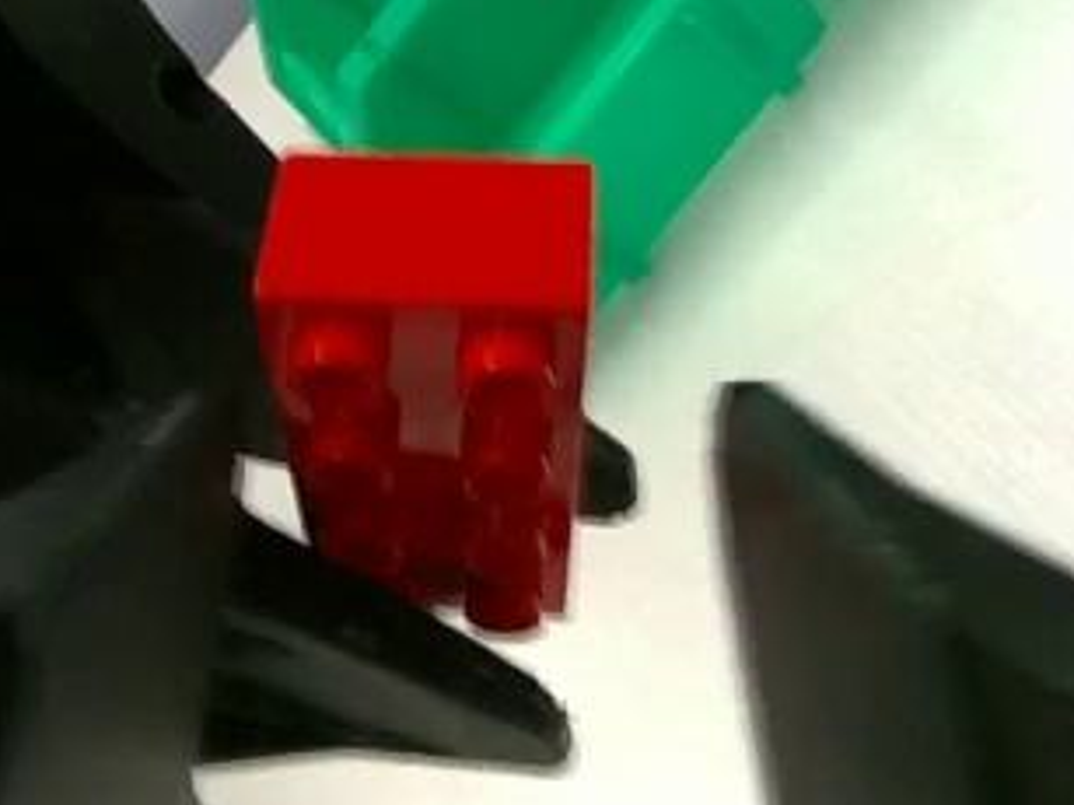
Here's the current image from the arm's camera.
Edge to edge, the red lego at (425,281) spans 3.0 centimetres.
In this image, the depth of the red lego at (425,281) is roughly 13.0 centimetres.
